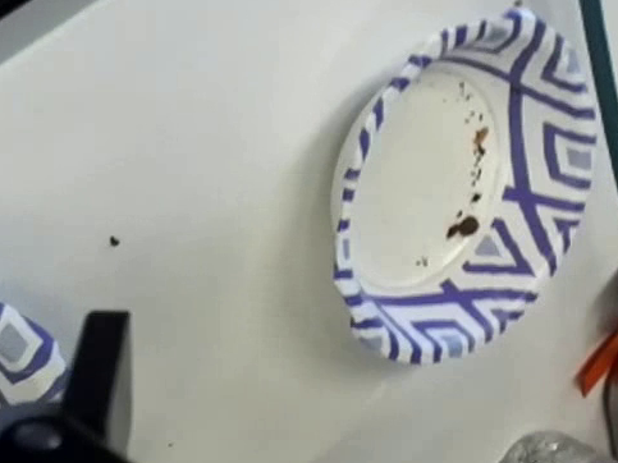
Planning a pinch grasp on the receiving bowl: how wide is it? approximately 5.7 inches
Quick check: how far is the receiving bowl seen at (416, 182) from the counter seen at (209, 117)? approximately 4.3 inches
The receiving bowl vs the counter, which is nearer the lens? the counter
